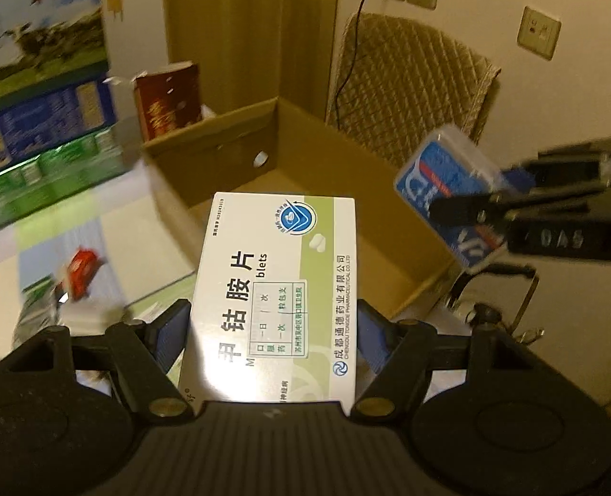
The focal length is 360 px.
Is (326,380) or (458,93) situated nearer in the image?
(326,380)

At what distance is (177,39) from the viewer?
61.5cm

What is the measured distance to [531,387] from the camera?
2.41 inches

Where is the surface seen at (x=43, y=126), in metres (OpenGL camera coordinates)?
(-0.371, 0.168, -0.382)

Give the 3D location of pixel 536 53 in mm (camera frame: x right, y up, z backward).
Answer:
(481, 374, -526)

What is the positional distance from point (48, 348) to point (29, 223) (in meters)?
0.515

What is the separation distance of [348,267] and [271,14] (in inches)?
32.42

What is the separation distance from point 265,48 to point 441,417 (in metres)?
0.910

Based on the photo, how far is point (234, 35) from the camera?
27.61 inches

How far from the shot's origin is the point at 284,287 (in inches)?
5.45

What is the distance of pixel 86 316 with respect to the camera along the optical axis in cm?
30.5

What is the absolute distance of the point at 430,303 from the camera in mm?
389

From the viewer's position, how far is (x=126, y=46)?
0.773 m

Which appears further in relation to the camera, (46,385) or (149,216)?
(149,216)

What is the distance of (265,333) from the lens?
0.126 m

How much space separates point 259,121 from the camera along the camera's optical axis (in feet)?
1.560

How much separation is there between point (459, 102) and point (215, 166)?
20.87 inches

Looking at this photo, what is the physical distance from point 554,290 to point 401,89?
2.158 ft

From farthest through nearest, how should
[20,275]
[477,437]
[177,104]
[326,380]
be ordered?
[177,104] → [20,275] → [326,380] → [477,437]

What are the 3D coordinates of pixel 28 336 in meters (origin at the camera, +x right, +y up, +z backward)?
(-0.286, -0.101, -0.282)

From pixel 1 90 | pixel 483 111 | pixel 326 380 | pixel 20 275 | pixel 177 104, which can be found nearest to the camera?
pixel 326 380

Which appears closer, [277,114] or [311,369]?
[311,369]

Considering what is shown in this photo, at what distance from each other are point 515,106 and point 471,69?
0.432ft
